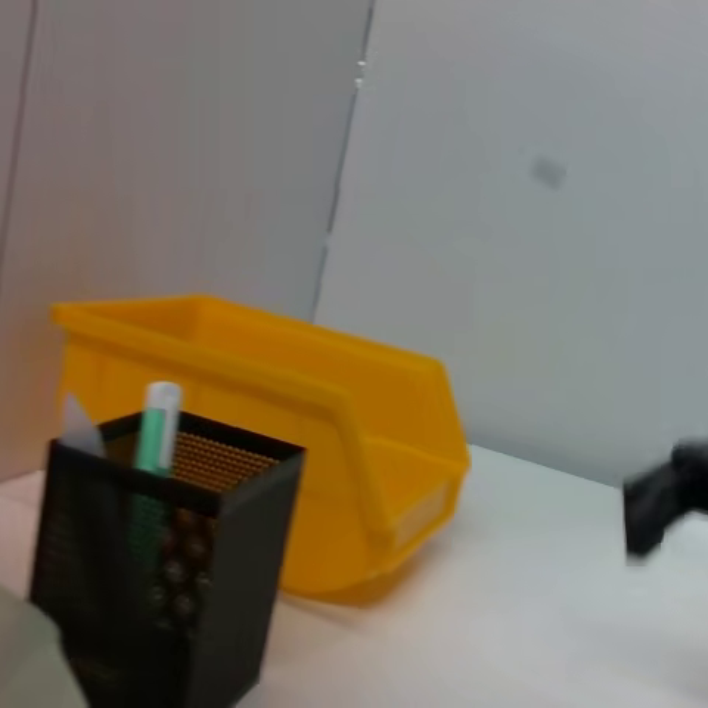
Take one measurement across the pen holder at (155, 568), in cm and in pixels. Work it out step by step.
Physical span ≈ 9.8 cm
Edges: (37, 526), (279, 577)
Span in the image = sqrt((279 - 37)^2 + (577 - 526)^2) = 247 px
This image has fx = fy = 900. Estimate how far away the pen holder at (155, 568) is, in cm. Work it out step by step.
Depth = focal length * physical span / span in the image = 900 * 9.8 / 247 = 35.7 cm
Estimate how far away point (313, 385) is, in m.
0.452
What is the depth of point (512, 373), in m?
0.870
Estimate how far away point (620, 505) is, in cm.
76.0
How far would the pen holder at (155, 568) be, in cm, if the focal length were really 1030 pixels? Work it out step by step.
Depth = focal length * physical span / span in the image = 1030 * 9.8 / 247 = 40.9 cm
